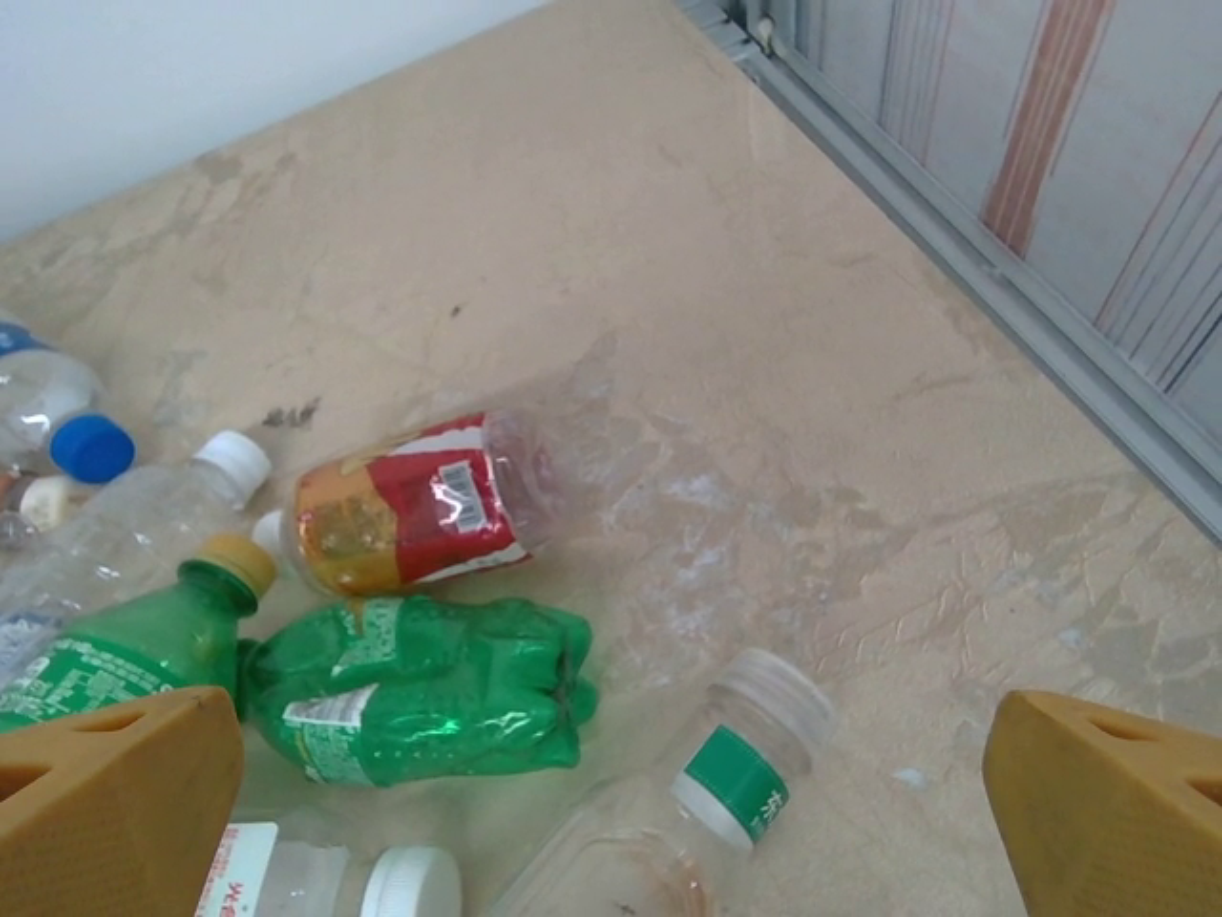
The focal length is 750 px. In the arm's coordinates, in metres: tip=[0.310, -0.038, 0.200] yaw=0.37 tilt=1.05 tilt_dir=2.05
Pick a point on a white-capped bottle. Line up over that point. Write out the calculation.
White-capped bottle: at (659, 845)
Spot straight below the gripper: (709, 842)
Gap right in the picture ≈ -0.013 m
Gap up in the picture ≈ -0.001 m
Picture right, in the arm's axes = (cos(yaw), sin(yaw)) = (cos(0.37), sin(0.37)) = (0.932, 0.362)
Picture up, in the arm's axes = (-sin(yaw), cos(yaw)) = (-0.362, 0.932)
Move = gap right × picture right + gap up × picture up = -0.013 × (0.932, 0.362) + (-0.001) × (-0.362, 0.932) = (-0.012, -0.006) m
New position = tip + move = (0.310, -0.038) + (-0.012, -0.006) = (0.298, -0.044) m
Length of the move = √((-0.012)² + (-0.006)²) = 0.013 m
Lined up already (within 0.02 m)? 0.013 < 0.02, so yes
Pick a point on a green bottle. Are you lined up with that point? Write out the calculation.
Green bottle: at (375, 692)
Spot straight below the gripper: (709, 842)
Gap right in the picture ≈ -0.109 m
Gap up in the picture ≈ 0.045 m
Picture right, in the arm's axes = (cos(yaw), sin(yaw)) = (cos(0.37), sin(0.37)) = (0.932, 0.362)
Picture up, in the arm's axes = (-sin(yaw), cos(yaw)) = (-0.362, 0.932)
Move = gap right × picture right + gap up × picture up = -0.109 × (0.932, 0.362) + 0.045 × (-0.362, 0.932) = (-0.118, 0.002) m
New position = tip + move = (0.310, -0.038) + (-0.118, 0.002) = (0.192, -0.036) m
Length of the move = √((-0.118)² + 0.002²) = 0.118 m
Lined up (within 0.02 m)? 0.118 ≥ 0.02, so no
